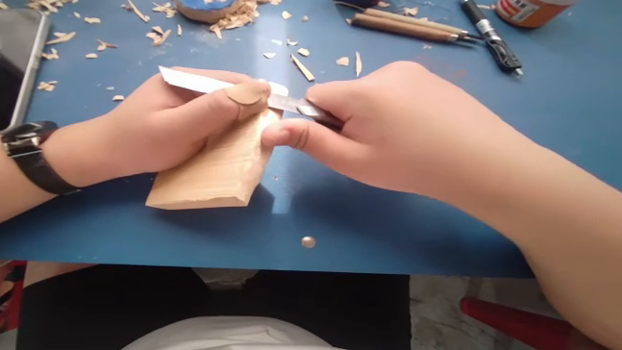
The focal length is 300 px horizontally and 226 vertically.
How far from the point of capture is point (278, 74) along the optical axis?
26.9 cm

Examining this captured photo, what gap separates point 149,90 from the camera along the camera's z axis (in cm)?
15.6

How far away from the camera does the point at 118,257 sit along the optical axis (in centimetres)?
19.3

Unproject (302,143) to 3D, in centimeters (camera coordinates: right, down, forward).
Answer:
(-0.5, -2.3, 16.4)

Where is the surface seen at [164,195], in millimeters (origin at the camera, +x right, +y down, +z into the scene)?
(-92, 17, 176)

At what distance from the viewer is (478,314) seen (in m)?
1.169

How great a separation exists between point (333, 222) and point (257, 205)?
0.195 feet

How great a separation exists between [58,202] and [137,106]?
0.369 feet

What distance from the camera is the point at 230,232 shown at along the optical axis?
0.213 metres

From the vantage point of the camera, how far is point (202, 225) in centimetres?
20.8

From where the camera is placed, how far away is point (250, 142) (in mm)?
152

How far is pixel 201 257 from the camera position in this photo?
0.678 ft

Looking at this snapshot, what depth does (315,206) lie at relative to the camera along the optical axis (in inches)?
9.21

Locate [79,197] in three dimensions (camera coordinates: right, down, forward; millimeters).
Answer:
(-160, 21, 185)
